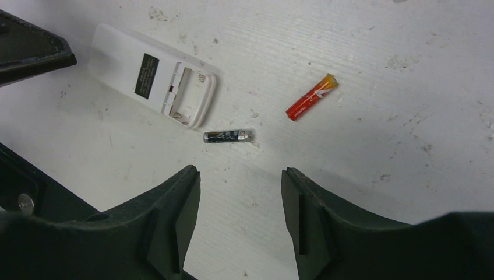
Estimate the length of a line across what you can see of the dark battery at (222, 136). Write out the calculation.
Actual span: about 4.3 cm
Edge pixels: (203, 137), (252, 135)
Span in pixels = sqrt((252 - 203)^2 + (137 - 135)^2) = 49 px
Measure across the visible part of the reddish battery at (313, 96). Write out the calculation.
Actual span: about 4.2 cm
Edge pixels: (289, 118), (334, 78)
Span in pixels = sqrt((334 - 289)^2 + (118 - 78)^2) = 60 px
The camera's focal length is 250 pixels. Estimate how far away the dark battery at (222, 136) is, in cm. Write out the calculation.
Distance = focal length * actual span / span in pixels = 250 * 4.3 / 49 = 21.9 cm
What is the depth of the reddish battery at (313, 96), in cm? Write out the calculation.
Distance = focal length * actual span / span in pixels = 250 * 4.2 / 60 = 17.5 cm
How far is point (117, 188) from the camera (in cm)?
27.7
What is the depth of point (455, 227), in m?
0.034
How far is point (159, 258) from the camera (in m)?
0.083
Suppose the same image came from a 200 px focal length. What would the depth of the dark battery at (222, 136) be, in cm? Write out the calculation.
Distance = focal length * actual span / span in pixels = 200 * 4.3 / 49 = 17.6 cm
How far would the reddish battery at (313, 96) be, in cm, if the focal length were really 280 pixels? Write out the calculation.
Distance = focal length * actual span / span in pixels = 280 * 4.2 / 60 = 19.6 cm
